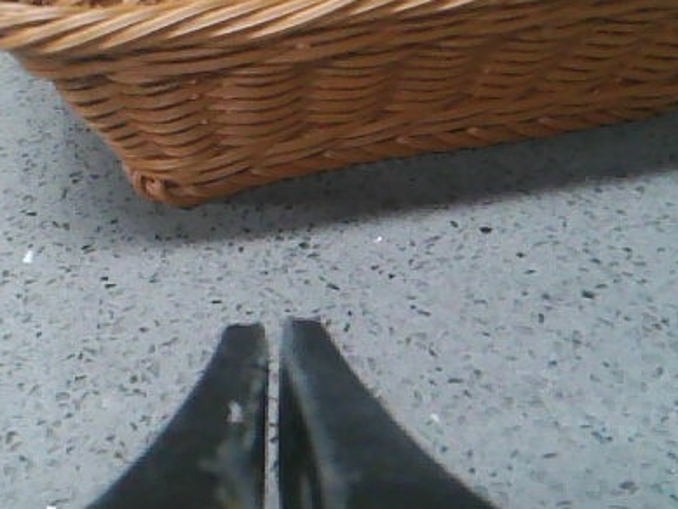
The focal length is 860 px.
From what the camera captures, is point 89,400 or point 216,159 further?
point 216,159

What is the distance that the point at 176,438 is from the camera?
0.08 meters

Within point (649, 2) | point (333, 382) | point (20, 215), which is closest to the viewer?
point (333, 382)

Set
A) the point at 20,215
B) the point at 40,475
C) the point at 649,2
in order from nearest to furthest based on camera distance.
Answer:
the point at 40,475
the point at 649,2
the point at 20,215

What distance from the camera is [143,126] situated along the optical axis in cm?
19.4

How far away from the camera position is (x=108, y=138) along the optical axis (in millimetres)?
202

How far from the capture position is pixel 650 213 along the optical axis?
0.22m

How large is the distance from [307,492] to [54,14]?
0.12 metres

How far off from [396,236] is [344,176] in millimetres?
28

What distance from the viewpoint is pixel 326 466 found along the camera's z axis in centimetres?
7.7

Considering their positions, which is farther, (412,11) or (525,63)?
(525,63)

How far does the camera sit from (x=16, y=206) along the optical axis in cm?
22.5

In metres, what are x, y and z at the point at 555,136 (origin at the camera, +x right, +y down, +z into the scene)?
(0.060, -0.033, 0.245)

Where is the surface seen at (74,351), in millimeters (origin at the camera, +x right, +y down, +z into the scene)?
(-57, 21, 185)

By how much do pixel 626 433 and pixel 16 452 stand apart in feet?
0.38

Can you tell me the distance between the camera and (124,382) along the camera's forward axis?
7.02 inches

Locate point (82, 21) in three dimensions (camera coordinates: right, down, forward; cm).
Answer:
(-4.8, -4.4, 15.6)

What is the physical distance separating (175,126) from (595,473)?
0.366 ft

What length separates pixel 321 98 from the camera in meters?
0.20

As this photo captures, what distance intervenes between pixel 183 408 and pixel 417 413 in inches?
3.64

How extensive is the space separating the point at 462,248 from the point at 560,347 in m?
0.04

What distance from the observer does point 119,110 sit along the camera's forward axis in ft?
0.62

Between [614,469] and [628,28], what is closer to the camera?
[614,469]
